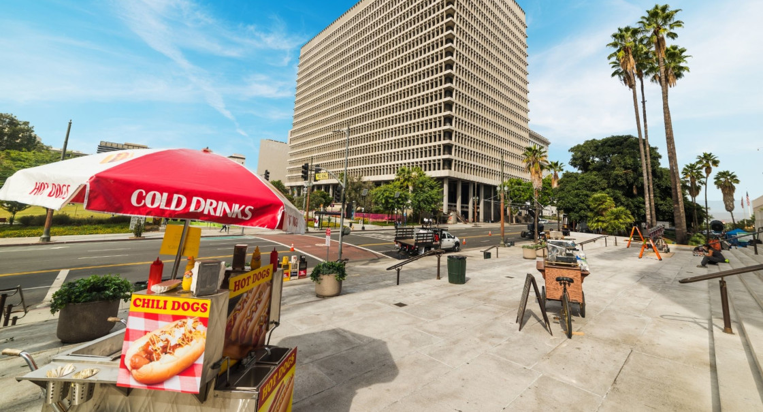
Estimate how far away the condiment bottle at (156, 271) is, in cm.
292.6
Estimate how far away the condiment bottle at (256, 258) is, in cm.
357.3
